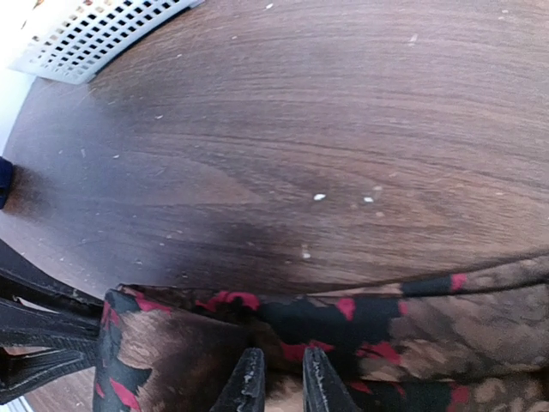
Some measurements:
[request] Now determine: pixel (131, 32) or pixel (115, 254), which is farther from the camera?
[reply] pixel (131, 32)
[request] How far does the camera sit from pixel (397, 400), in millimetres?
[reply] 84
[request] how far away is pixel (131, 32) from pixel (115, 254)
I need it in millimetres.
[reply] 202
